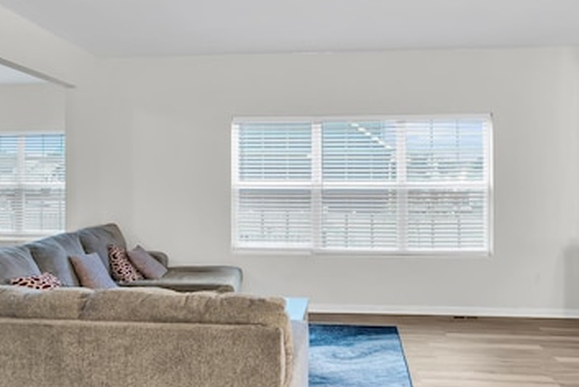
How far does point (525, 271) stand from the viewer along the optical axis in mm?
5203

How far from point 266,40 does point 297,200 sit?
156 cm

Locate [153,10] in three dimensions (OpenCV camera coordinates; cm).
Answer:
(-98, -132, 398)

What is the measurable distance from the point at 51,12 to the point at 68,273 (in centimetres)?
190

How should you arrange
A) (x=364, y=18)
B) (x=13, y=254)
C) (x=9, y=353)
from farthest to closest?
(x=364, y=18), (x=13, y=254), (x=9, y=353)

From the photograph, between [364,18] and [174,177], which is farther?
[174,177]

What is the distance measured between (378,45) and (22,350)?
3.99m

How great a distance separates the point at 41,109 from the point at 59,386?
5689 mm

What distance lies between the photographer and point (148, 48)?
5145 mm

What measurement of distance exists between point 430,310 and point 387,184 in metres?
1.26

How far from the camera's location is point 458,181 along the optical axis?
17.5 ft

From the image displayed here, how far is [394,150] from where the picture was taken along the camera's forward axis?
17.6 feet

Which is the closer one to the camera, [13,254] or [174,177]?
[13,254]

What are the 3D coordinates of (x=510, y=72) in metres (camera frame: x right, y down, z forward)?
(2.05, -1.12, 5.21)

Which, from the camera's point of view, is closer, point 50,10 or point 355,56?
point 50,10

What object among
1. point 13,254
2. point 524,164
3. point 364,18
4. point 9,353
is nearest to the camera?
point 9,353

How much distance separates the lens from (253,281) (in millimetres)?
5441

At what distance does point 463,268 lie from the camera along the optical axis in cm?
527

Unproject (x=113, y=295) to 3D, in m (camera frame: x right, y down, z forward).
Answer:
(-0.65, 0.38, 2.03)

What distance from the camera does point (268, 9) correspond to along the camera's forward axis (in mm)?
3947

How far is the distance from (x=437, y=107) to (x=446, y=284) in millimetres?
1677

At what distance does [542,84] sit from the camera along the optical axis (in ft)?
17.0

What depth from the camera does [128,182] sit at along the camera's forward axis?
18.1 feet
